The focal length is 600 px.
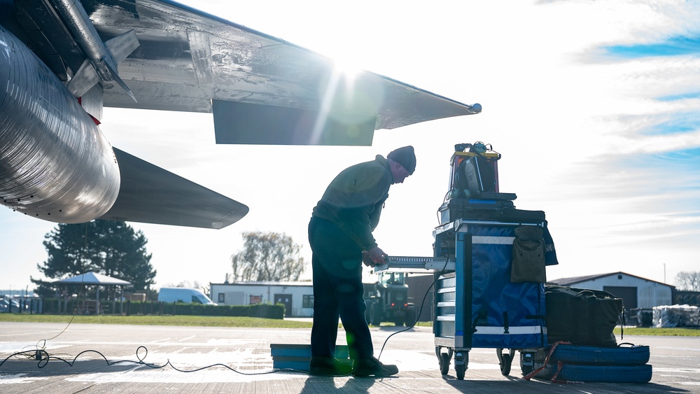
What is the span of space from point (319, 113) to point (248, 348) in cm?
443

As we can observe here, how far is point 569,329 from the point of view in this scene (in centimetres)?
508

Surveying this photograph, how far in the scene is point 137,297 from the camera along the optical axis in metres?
56.2

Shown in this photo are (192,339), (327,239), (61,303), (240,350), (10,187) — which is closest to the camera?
(10,187)

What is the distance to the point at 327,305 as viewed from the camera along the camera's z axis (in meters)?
4.49

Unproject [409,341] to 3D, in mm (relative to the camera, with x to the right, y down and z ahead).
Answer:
(1296, 3121, 13094)

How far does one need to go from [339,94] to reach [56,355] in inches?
166

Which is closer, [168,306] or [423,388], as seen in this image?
[423,388]

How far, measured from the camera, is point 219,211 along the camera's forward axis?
6621 mm

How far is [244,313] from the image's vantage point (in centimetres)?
4200

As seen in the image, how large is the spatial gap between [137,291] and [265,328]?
45.4 meters

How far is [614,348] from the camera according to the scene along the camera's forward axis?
479 cm

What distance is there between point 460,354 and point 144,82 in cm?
345

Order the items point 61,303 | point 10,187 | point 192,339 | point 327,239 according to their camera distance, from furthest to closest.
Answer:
point 61,303, point 192,339, point 327,239, point 10,187

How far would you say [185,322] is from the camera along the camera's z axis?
24.3 meters

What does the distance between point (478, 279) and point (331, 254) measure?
1361mm

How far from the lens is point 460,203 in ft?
17.1

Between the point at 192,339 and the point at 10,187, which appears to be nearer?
the point at 10,187

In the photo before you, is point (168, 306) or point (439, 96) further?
point (168, 306)

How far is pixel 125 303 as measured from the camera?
45875mm

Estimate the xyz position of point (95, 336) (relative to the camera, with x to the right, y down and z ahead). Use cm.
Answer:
(-491, 269, 1167)

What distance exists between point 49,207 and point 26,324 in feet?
60.0

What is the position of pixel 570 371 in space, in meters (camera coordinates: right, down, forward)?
(1.70, 1.35, 4.66)
